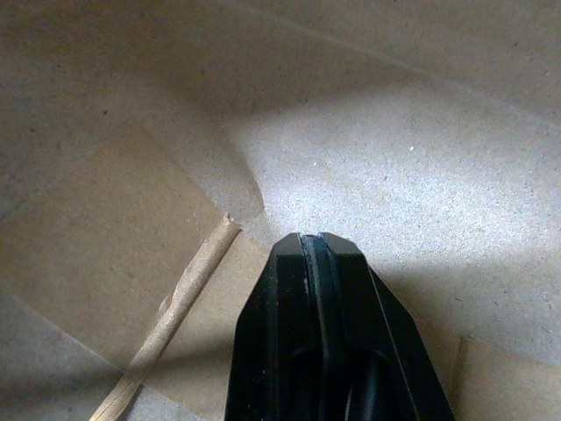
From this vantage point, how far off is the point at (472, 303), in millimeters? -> It's 98 mm away.
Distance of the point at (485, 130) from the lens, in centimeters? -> The depth is 11.2 cm.
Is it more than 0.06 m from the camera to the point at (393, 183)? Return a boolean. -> True
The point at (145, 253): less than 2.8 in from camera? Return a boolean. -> False
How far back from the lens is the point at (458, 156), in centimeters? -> 11.2 cm from the camera.
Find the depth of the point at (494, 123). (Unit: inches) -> The depth is 4.4 in.
